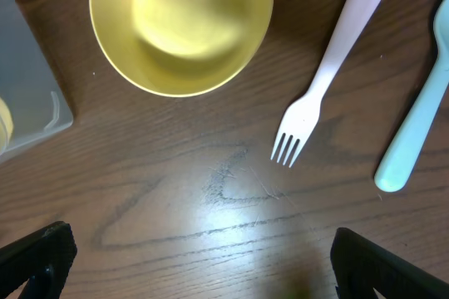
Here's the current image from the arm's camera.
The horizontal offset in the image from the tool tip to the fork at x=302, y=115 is 8.1 centimeters to the right.
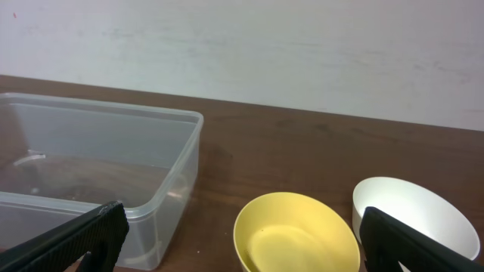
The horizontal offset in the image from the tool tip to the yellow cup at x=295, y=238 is 6.4 centimeters to the right.
